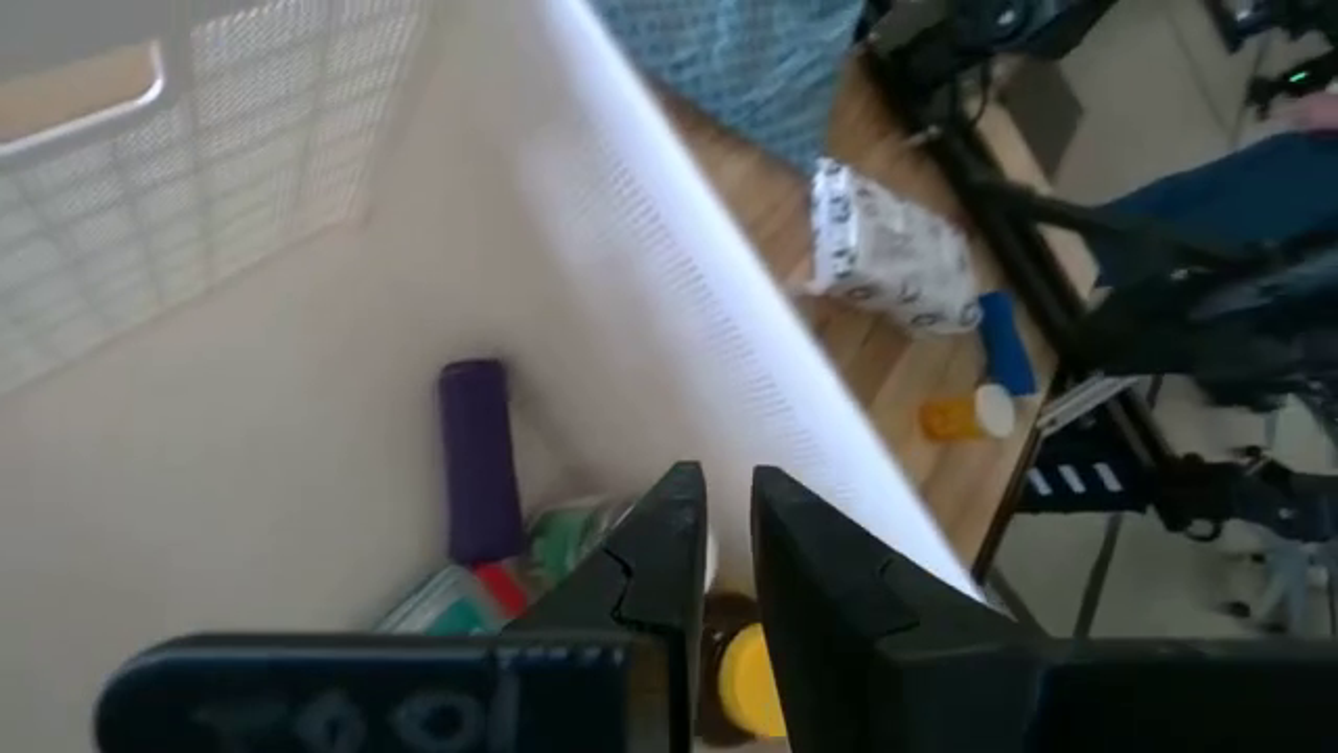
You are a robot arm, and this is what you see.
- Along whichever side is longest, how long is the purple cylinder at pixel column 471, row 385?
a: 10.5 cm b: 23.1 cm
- a
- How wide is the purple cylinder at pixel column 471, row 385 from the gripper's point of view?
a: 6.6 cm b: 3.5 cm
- b
